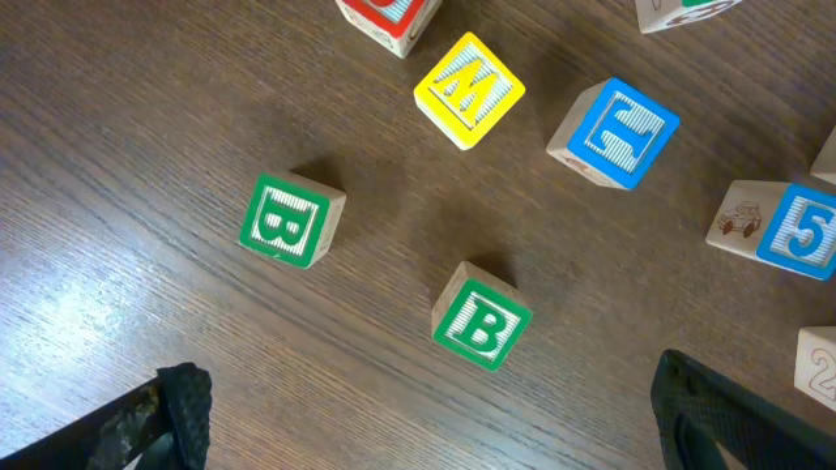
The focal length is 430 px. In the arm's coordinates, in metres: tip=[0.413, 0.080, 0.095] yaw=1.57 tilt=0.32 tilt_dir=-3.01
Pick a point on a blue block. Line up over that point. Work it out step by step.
Blue block: pixel (797, 247)
Spot straight below the gripper: (426, 278)
Gap right in the image ≈ 0.139 m
Gap up in the image ≈ 0.022 m
Image right, in the arm's axes = (cos(yaw), sin(yaw)) = (cos(1.57), sin(1.57)) = (0.001, 1.000)
Image up, in the arm's axes = (-sin(yaw), cos(yaw)) = (-1.000, 0.001)
Move = gap right × image right + gap up × image up = 0.139 × (0.001, 1.000) + 0.022 × (-1.000, 0.001) = (-0.022, 0.139) m
Target = tip + move = (0.413, 0.080) + (-0.022, 0.139) = (0.391, 0.219) m
Distance to move = √((-0.022)² + 0.139²) = 0.141 m
Already lined up (within 0.02 m)? 0.141 ≥ 0.02, so no
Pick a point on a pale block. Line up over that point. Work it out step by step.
Pale block: pixel (817, 338)
Spot straight below the gripper: (426, 278)
Gap right in the image ≈ 0.172 m
Gap up in the image ≈ -0.022 m
Image right, in the arm's axes = (cos(yaw), sin(yaw)) = (cos(1.57), sin(1.57)) = (0.001, 1.000)
Image up, in the arm's axes = (-sin(yaw), cos(yaw)) = (-1.000, 0.001)
Move = gap right × image right + gap up × image up = 0.172 × (0.001, 1.000) + (-0.022) × (-1.000, 0.001) = (0.022, 0.172) m
Target = tip + move = (0.413, 0.080) + (0.022, 0.172) = (0.435, 0.252) m
Distance to move = √(0.022² + 0.172²) = 0.173 m
Already lined up (within 0.02 m)? 0.173 ≥ 0.02, so no
